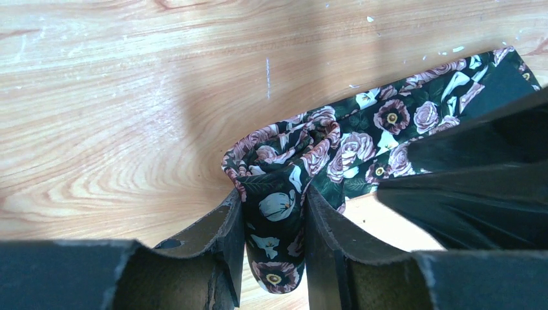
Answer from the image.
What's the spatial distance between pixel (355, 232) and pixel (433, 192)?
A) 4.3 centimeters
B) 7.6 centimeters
A) 4.3 centimeters
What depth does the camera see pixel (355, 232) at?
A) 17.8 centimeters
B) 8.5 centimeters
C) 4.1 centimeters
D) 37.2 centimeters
B) 8.5 centimeters
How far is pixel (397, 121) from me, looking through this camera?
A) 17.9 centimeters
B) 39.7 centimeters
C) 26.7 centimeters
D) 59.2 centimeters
A) 17.9 centimeters
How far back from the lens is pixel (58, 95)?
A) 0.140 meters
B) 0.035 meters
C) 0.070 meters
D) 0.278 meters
A) 0.140 meters
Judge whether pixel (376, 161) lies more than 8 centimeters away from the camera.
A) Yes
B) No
A) Yes
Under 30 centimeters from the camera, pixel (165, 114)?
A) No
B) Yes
B) Yes
